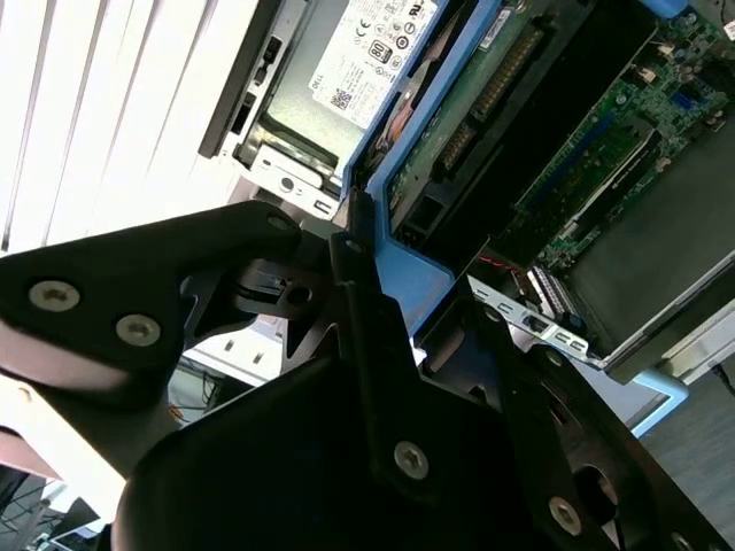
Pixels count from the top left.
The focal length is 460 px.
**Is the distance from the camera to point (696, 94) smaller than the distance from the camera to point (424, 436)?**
No

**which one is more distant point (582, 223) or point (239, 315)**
That's point (582, 223).

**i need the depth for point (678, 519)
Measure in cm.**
Depth: 8.4 cm.

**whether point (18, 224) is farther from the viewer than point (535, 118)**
Yes

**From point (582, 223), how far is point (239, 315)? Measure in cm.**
Straight line: 43.1 cm.

